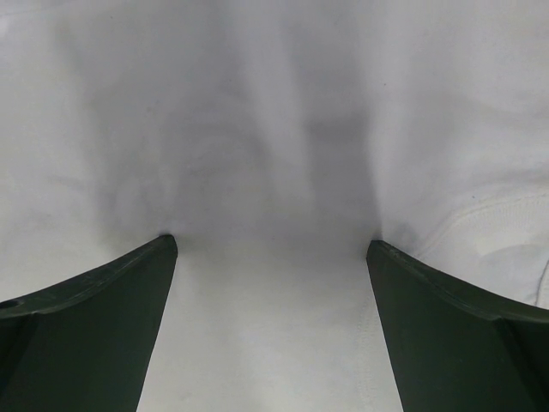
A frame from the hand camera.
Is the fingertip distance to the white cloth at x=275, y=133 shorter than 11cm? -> yes
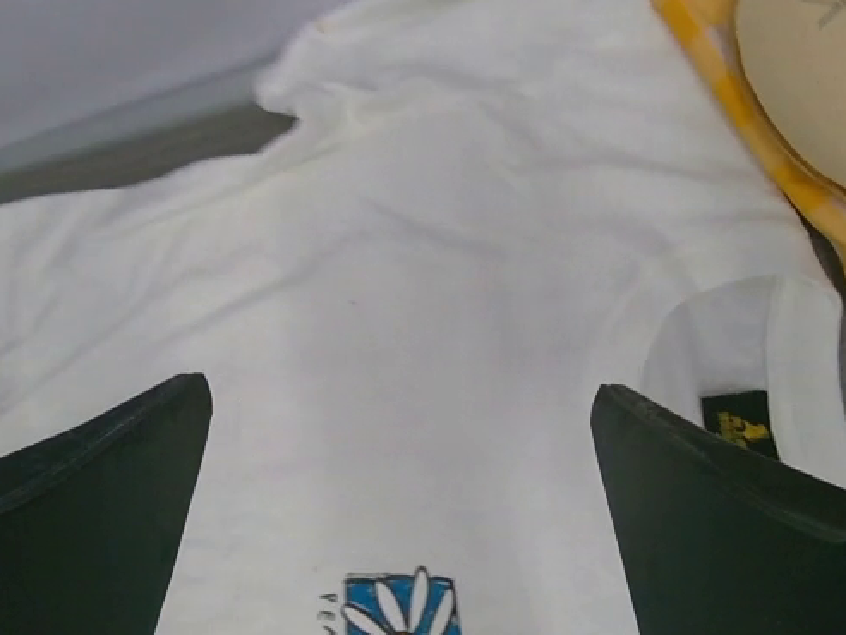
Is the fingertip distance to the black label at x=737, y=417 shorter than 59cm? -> yes
